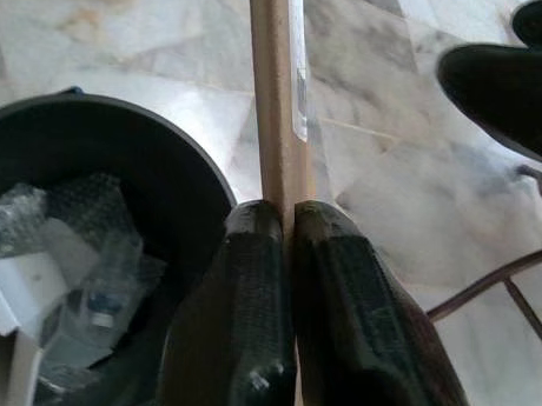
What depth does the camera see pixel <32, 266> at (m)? ~0.470 m.
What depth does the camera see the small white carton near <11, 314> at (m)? ~0.350 m.
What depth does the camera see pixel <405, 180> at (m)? ~1.010 m.
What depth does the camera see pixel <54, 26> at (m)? ~0.762 m.
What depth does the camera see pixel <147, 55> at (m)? ~0.823 m.
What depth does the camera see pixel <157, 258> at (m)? ~0.602 m.
